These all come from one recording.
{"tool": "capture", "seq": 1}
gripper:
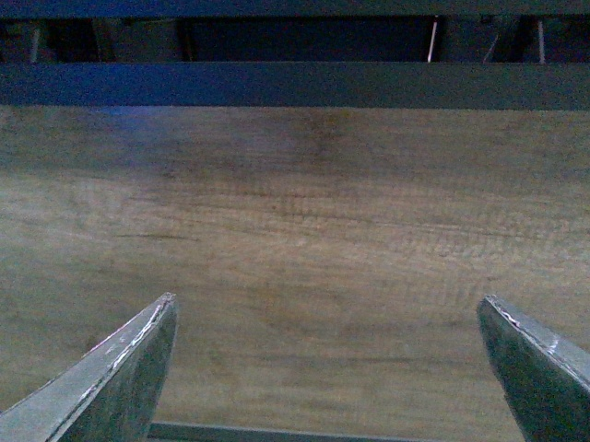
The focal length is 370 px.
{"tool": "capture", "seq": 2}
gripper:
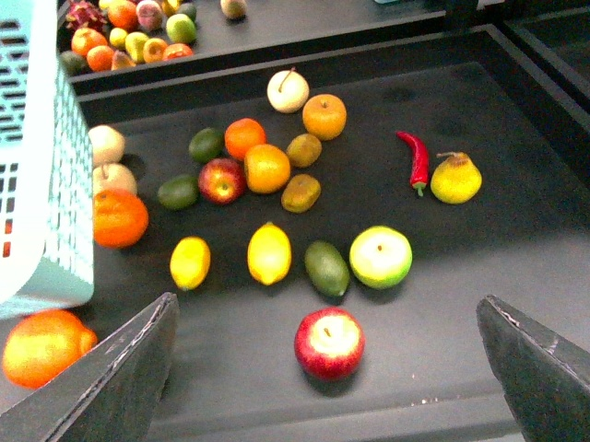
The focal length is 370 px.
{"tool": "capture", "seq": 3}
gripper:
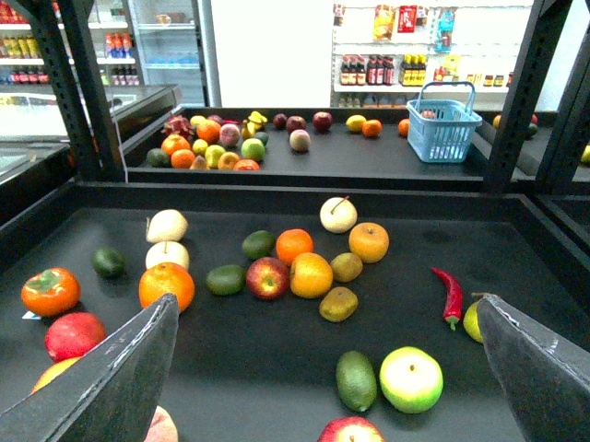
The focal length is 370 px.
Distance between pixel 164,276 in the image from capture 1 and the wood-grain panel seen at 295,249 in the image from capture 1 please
11.8 centimeters
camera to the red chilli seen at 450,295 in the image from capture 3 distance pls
70.4 centimeters
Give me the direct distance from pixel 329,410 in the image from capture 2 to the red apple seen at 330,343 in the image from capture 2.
8.9 centimeters
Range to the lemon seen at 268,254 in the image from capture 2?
52.3 centimeters
